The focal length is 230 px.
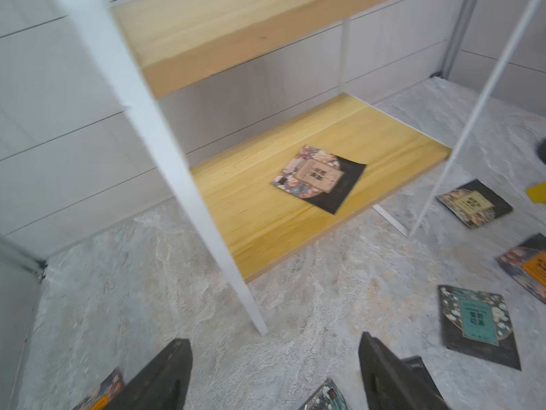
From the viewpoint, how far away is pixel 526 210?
37.6 cm

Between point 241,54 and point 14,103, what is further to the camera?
point 14,103

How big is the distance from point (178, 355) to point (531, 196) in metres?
0.57

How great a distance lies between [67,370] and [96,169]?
0.34 meters

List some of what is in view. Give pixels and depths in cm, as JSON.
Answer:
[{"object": "tea bag", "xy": [316, 176], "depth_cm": 26.7}]

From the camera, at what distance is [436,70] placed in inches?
26.49

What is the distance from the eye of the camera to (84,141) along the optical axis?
44.9cm

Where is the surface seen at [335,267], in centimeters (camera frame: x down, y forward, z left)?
(9.7, 37.2, -10.3)

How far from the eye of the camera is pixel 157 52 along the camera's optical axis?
0.10 meters

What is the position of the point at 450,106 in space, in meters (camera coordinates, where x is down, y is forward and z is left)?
(-0.228, 0.573, -0.444)

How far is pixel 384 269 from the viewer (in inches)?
14.00

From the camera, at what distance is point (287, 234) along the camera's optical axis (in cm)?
22.9

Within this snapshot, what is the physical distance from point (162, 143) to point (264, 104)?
48.5 cm

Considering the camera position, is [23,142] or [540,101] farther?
[540,101]

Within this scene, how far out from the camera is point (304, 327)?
1.065 feet

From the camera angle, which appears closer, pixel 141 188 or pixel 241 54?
pixel 241 54

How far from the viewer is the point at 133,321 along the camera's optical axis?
0.38 meters

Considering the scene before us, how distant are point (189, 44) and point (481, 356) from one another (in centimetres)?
40.9
